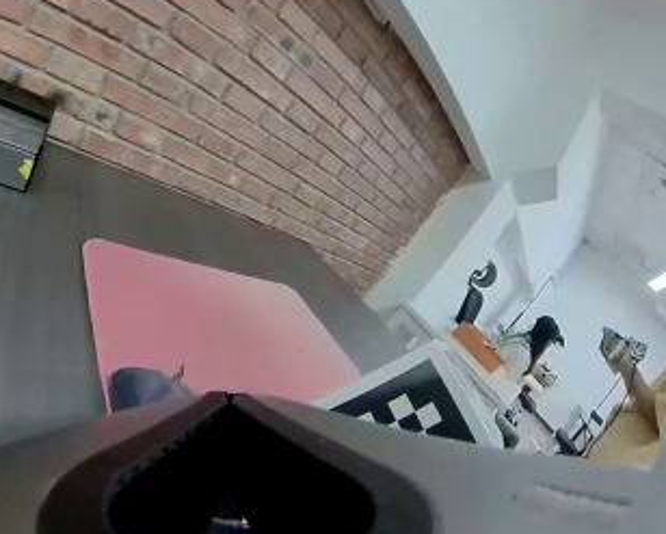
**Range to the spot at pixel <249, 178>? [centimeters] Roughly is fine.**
approx. 84 centimeters

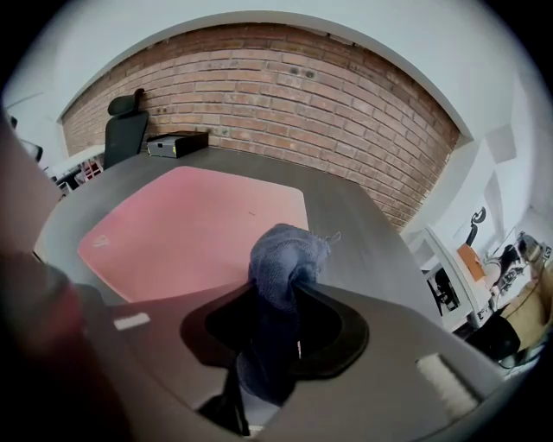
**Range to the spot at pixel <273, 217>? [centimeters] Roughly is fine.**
approx. 28 centimeters

